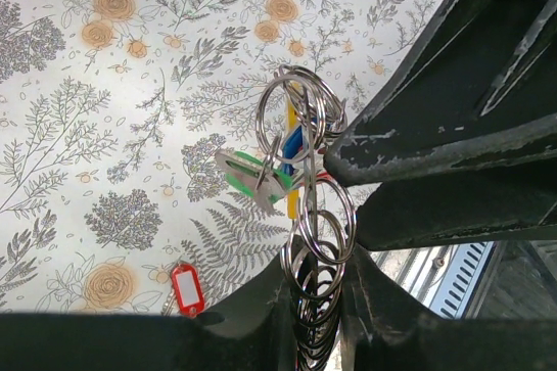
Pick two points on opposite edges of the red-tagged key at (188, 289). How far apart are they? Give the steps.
Real size ≈ 2.2 cm
Opposite edges: (175, 293), (200, 287)
Size in pixels = sqrt((200 - 175)^2 + (293 - 287)^2) = 26 px
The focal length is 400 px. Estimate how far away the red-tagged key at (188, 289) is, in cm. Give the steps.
Depth = focal length * real size / size in pixels = 400 * 2.2 / 26 = 33.8 cm
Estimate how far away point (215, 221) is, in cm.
38.7
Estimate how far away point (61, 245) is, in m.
0.339
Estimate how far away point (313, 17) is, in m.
0.491
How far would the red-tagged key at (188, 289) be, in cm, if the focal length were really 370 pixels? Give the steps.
Depth = focal length * real size / size in pixels = 370 * 2.2 / 26 = 31.3 cm
